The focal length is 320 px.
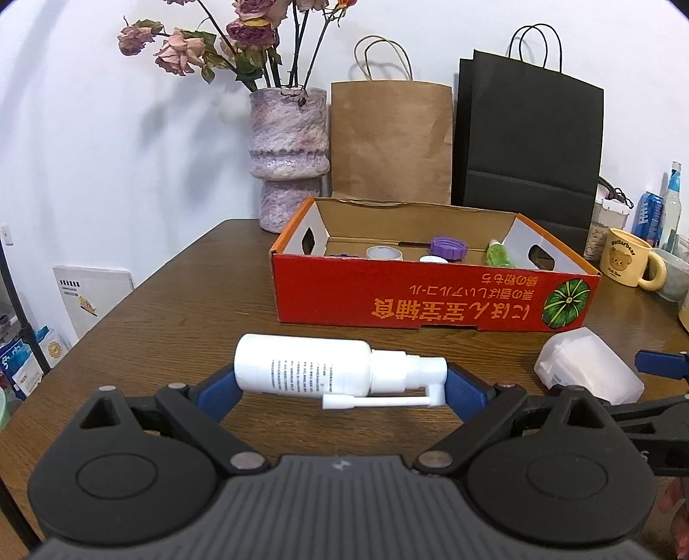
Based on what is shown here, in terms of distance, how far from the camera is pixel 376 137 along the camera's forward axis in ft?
1.59

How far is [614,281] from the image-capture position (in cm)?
40.6

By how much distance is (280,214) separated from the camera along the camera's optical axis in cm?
50.8

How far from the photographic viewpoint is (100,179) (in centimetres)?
62.2

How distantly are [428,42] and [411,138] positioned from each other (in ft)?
0.68

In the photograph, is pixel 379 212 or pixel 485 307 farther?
pixel 379 212

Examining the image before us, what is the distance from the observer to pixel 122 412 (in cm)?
6.9

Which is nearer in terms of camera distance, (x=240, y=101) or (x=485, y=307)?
(x=485, y=307)

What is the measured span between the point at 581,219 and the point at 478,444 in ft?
1.83

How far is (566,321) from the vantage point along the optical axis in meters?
0.28

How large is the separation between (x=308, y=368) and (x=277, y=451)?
0.09m

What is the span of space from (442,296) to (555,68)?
56.4cm

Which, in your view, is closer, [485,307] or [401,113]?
[485,307]

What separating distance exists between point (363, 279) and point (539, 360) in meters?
0.17

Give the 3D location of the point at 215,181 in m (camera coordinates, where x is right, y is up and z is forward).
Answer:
(-0.267, 0.222, 0.609)

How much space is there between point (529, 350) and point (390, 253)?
205 mm

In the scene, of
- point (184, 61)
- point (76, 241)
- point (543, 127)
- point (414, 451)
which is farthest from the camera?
point (76, 241)

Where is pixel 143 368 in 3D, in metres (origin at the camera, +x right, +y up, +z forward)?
(-0.171, -0.069, 0.231)

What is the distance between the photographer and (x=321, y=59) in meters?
0.48

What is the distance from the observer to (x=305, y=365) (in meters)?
0.13

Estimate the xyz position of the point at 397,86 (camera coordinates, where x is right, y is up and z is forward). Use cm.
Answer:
(8.9, 32.7, 44.4)

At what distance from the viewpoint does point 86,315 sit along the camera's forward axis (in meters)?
0.84

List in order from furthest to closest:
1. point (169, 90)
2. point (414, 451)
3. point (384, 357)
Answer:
point (169, 90) > point (414, 451) > point (384, 357)
